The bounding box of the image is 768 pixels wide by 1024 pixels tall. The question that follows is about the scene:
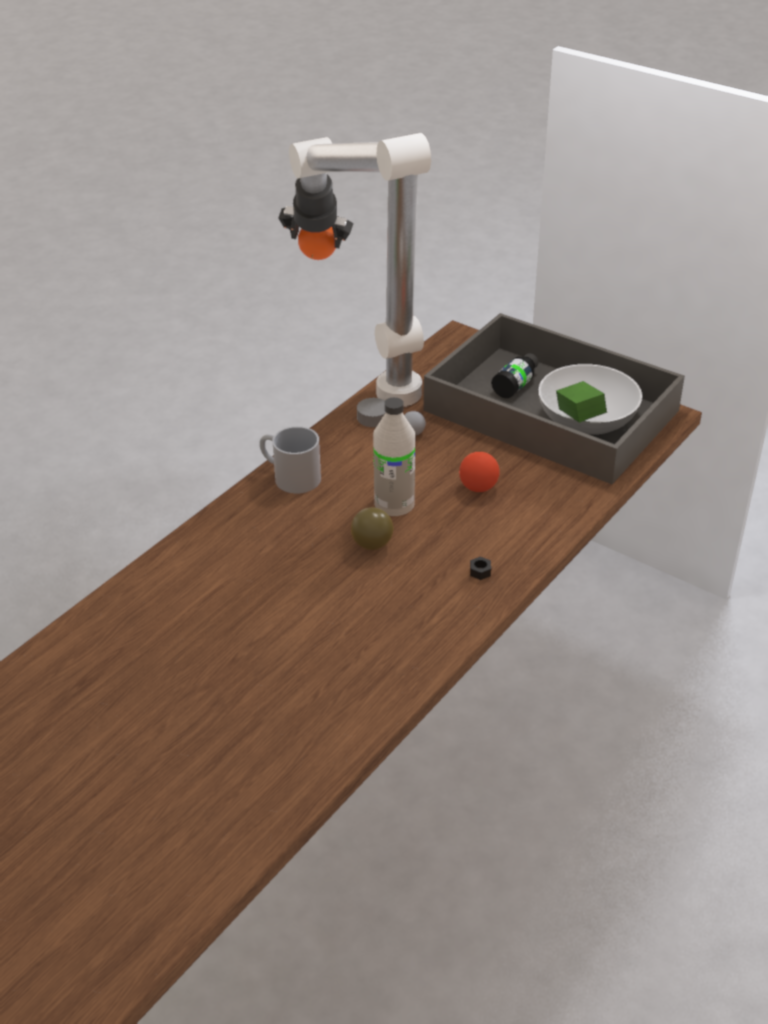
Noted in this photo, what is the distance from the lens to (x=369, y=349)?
12.590ft

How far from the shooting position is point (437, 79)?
17.870 feet

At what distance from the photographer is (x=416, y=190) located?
6.871 ft

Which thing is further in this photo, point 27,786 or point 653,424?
point 653,424

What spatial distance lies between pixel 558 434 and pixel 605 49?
405.2 centimetres

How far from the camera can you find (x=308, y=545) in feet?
6.755

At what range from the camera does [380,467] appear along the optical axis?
2.060m

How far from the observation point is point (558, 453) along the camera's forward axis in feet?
7.231

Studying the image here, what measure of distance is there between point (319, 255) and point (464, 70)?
3275 millimetres

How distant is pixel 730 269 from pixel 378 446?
0.929m

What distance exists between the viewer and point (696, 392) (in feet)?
9.000

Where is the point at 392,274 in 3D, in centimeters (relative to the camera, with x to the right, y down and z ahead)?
(1.4, -40.1, 219.0)

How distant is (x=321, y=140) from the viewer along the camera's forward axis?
236.3cm

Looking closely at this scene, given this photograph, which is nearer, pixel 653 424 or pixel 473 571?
pixel 473 571

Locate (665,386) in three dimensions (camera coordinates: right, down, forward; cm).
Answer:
(50.2, -22.4, 231.3)

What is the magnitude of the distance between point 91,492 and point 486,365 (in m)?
1.311
